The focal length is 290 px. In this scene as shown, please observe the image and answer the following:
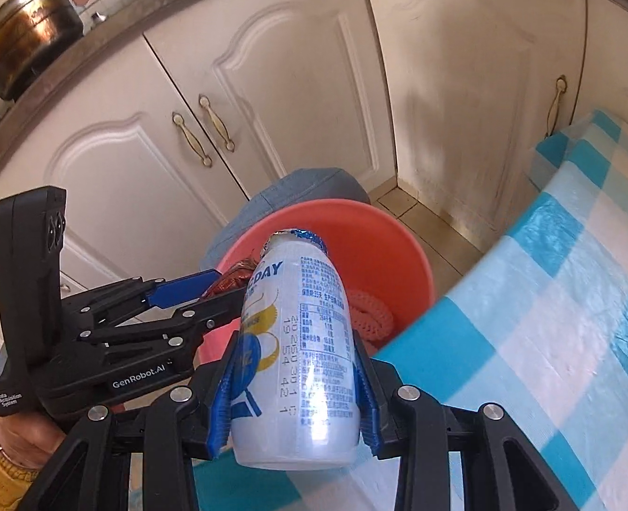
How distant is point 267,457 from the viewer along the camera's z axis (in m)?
0.063

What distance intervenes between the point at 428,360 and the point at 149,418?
115 mm

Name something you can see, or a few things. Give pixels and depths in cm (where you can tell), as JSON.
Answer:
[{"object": "white plastic yogurt bottle", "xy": [297, 355], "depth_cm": 8.1}, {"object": "blue-checked tablecloth", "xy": [556, 331]}]

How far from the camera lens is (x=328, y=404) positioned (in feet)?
0.237

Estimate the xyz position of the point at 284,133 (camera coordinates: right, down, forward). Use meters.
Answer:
(-0.058, -0.247, 0.550)

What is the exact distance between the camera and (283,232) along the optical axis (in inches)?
4.96

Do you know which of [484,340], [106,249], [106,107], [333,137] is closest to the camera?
[484,340]

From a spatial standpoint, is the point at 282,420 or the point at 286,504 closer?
the point at 282,420

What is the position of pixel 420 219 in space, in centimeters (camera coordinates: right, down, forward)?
(32.7, -11.0, 84.2)

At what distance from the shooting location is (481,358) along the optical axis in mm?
114

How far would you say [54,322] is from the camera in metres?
0.095

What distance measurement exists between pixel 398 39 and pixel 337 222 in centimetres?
44.3

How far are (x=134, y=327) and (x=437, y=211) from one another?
2.655 feet

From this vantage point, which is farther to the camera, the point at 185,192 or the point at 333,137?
the point at 333,137

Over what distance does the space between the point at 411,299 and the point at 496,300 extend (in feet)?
0.505

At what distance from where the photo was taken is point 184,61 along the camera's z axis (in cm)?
34.9

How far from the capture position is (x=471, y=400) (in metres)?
0.105

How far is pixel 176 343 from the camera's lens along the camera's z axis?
0.116m
